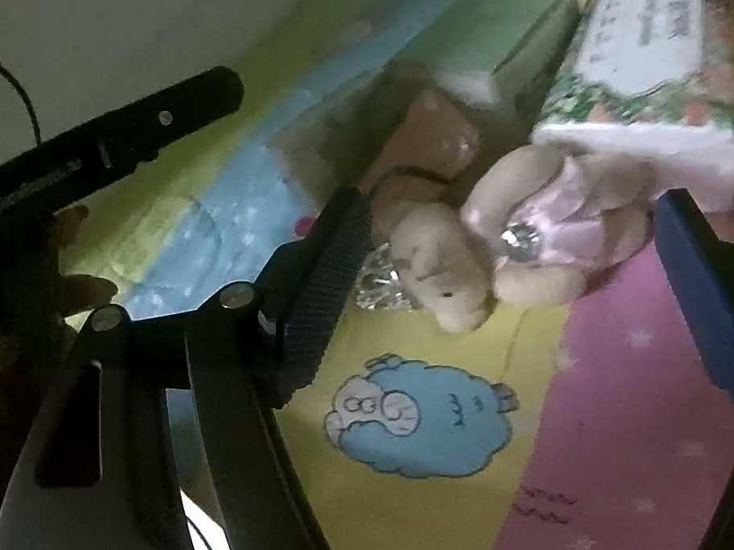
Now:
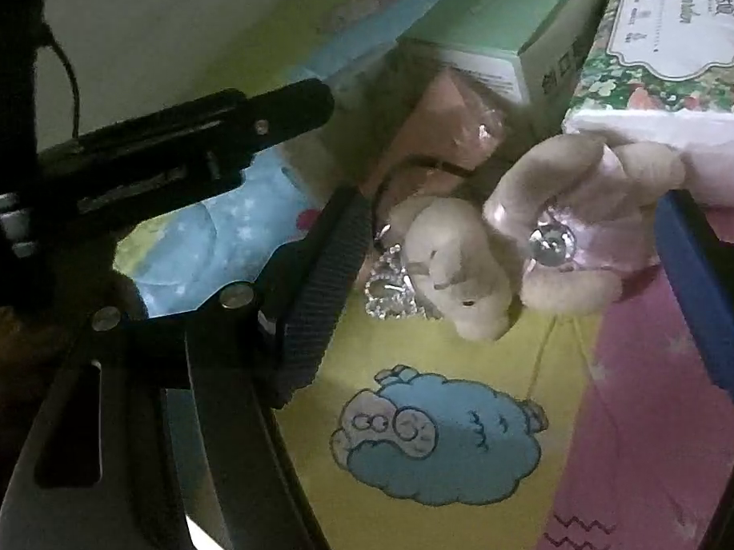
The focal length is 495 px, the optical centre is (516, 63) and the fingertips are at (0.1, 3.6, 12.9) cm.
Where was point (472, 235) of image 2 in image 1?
[450, 235]
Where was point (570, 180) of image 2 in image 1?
[537, 186]
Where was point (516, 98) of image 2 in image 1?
[491, 114]
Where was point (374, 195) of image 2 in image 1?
[366, 201]
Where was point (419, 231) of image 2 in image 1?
[403, 231]
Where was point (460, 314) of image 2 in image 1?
[441, 306]
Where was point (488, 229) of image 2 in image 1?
[465, 229]
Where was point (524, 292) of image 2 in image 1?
[497, 286]
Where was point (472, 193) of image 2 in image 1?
[451, 198]
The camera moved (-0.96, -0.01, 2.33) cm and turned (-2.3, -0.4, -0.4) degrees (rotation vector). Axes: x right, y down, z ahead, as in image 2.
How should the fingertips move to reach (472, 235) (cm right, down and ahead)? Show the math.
Same point in image 1: (450, 235)
Lens distortion: small
With the camera's turn undone = (450, 235) rotated by (2.3, 0.4, 0.4) degrees = (453, 212)
Disparity in y = 212 - 235 = -23 px
Pixels from centre = 212 - 63 = 149 px
Depth = (focal length * move down - pixels from centre * move ahead) / disparity = (495 * (-0.01) - 149 * 2.33) / (-23) = (-4.95 - 347.17) / (-23) = -352.12 / (-23) = 15.3 cm
Right of the camera: about -1.4 cm
Down from the camera: about 5.6 cm
Offset = (right, down, depth) - fingertips = (-1.4, 5.6, 15.3) - (0.1, 3.6, 12.9) = (-1.5, 2.0, 2.4) cm
Would the fingertips close on that exact spot? no
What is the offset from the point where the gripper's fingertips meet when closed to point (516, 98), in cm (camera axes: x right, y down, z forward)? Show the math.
Same point in image 1: (491, 114)
Lens distortion: small
With the camera's turn undone = (491, 114) rotated by (2.3, 0.4, 0.4) degrees = (494, 94)
Disparity in x = 494 - 516 = -22 px
Pixels from centre = 494 - 516 = -22 px
Depth = (focal length * move right - pixels from centre * move ahead) / disparity = (495 * (-0.96) - (-22) * 2.33) / (-22) = (-475.2 - (-51.26)) / (-22) = -423.94 / (-22) = 19.3 cm
Right of the camera = (x - centre x) * depth / focal length = (516 - 516) * 19.3 / 495 = 0.0 cm
Down from the camera = (y - centre y) * depth / focal length = (98 - 63) * 19.3 / 495 = 1.4 cm
Offset = (right, down, depth) - fingertips = (0.0, 1.4, 19.3) - (0.1, 3.6, 12.9) = (-0.1, -2.2, 6.4) cm
Would the fingertips close on that exact spot? no
